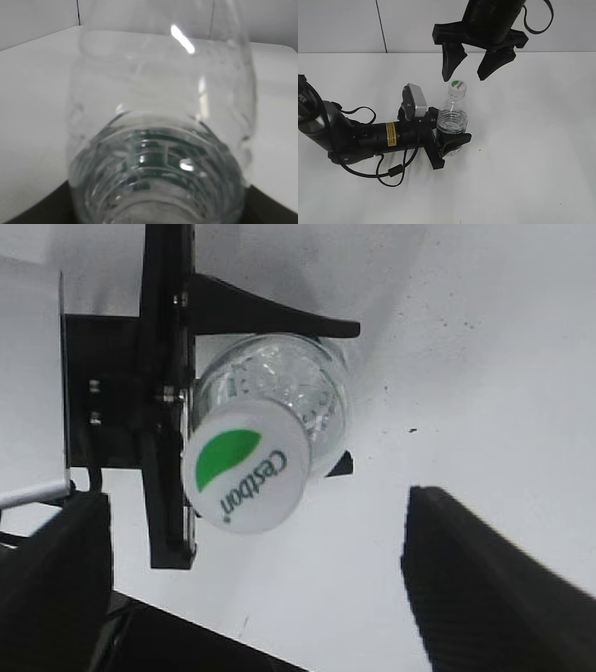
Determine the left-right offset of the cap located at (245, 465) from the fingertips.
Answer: 3 mm left
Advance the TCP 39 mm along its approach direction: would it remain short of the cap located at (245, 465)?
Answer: no
